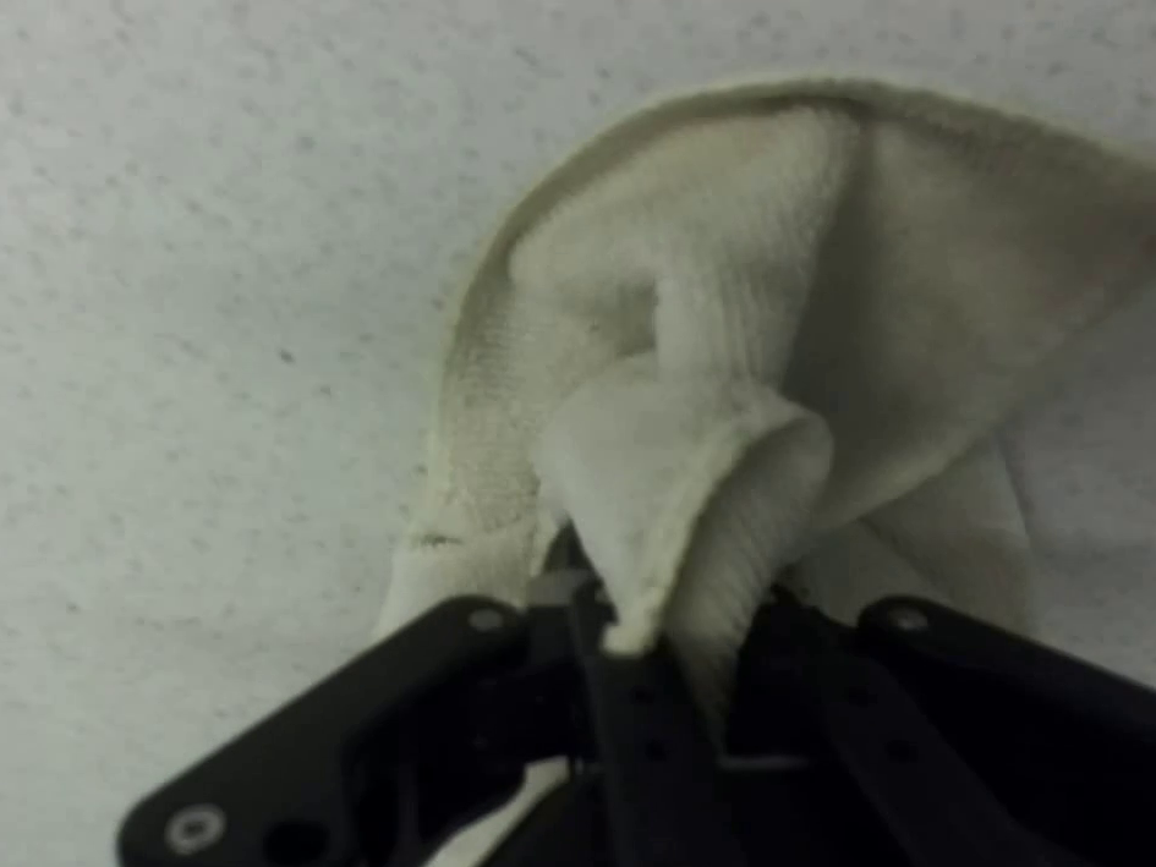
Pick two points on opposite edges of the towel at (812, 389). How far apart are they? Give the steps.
True size ≈ 9.7 cm
Edge pixels: (720, 724), (897, 85)
Size in pixels = √((897 − 720)² + (724 − 85)²) = 663 px
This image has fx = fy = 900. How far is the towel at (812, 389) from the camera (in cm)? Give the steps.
Depth = focal length × true size ÷ size in pixels = 900 × 9.7 ÷ 663 = 13.2 cm
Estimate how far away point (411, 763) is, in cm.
10.5
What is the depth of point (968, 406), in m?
0.16
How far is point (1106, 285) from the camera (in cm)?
14.5
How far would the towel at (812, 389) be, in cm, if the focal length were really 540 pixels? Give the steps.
Depth = focal length × true size ÷ size in pixels = 540 × 9.7 ÷ 663 = 7.9 cm
